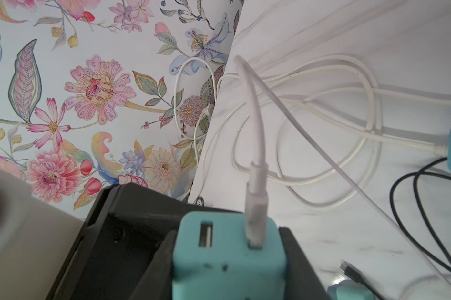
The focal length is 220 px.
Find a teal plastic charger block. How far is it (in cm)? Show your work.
Location: (228, 282)
Edge pixels: (173, 267), (285, 269)
Size in pixels = √((285 - 173)² + (269 - 267)²) = 112 px
Actual size ≈ 3.7 cm
Distance = focal length × actual size / size in pixels = 220 × 3.7 / 112 = 7.3 cm
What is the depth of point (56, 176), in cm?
51.8
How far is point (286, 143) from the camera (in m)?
0.40
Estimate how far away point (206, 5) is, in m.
0.62
